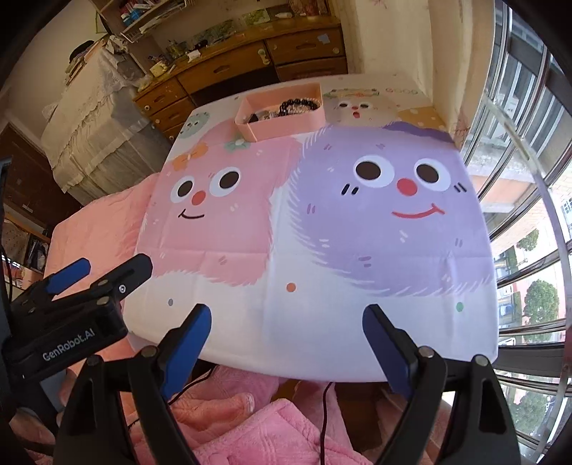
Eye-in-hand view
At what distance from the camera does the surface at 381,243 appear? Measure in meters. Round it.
The depth is 0.27 m.
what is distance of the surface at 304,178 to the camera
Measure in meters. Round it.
It's about 0.34 m away.
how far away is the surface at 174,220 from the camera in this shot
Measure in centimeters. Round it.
The surface at 174,220 sits about 39 cm away.
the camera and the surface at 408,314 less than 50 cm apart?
yes
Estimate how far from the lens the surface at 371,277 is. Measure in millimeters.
That's 259 mm.
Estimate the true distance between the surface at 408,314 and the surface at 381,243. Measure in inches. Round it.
About 4 in apart.
